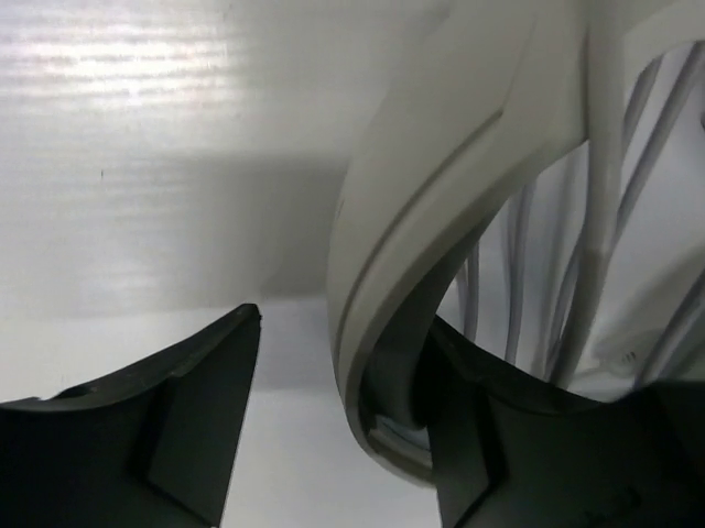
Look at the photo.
<question>How far is the headband @ (441, 198) from where the picture was taken?</question>
<answer>about 3.3 inches</answer>
<question>depth of point (121, 150)</question>
<answer>about 5.2 inches</answer>
<question>From the camera's viewpoint, is point (165, 224) closer in than point (695, 209)?</question>
<answer>yes</answer>
<question>Estimate how far from the lens point (250, 226) is.</question>
<answer>about 5.8 inches</answer>
<question>What's the camera's distance to point (67, 306)?</question>
<answer>about 5.9 inches</answer>
